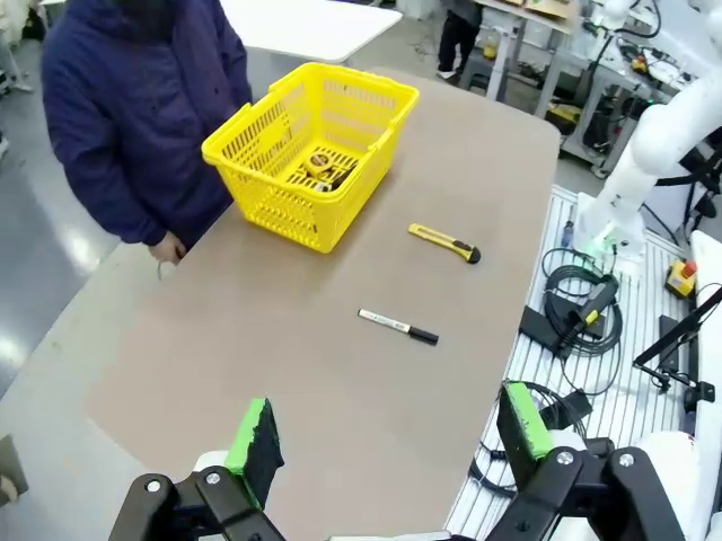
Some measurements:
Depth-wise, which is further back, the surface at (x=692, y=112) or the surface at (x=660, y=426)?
The surface at (x=660, y=426)
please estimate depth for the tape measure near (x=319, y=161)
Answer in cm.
84.0 cm
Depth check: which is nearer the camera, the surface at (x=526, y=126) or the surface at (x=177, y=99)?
The surface at (x=177, y=99)
